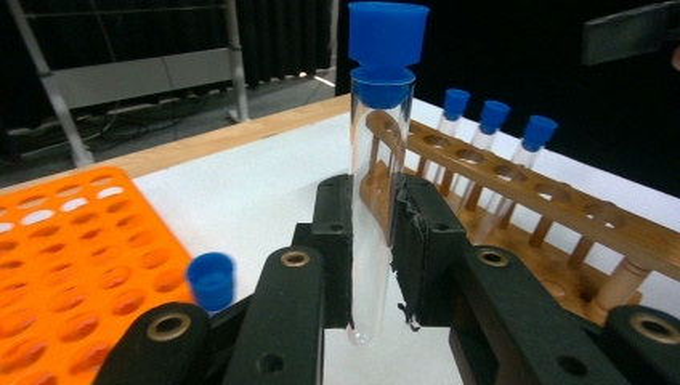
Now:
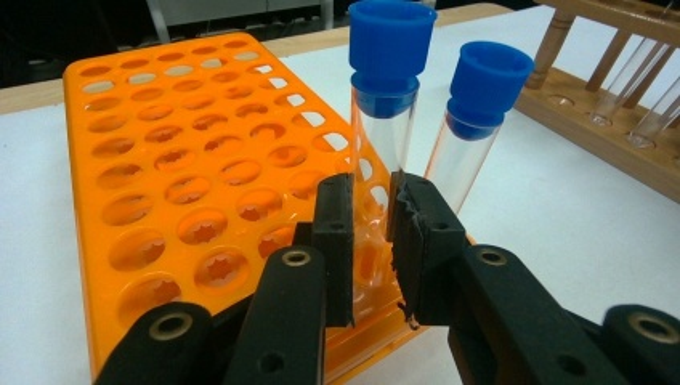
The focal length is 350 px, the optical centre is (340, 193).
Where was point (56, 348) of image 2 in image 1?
out of view
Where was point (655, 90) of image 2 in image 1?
hidden
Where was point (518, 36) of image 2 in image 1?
hidden
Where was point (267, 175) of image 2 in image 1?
[103, 323]
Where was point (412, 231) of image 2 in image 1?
on the gripper
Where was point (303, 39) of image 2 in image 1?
[189, 142]
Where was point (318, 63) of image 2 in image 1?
[195, 172]
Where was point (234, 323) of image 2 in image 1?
on the gripper
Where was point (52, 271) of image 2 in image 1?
out of view
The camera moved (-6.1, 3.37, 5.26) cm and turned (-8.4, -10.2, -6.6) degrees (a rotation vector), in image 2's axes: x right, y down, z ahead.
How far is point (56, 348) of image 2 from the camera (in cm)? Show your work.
Match in image 1: out of view, so can't triangulate
Depth ≈ 14.3 cm
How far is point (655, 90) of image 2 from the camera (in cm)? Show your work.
Match in image 1: hidden, so can't triangulate
Depth ≈ 31.1 cm
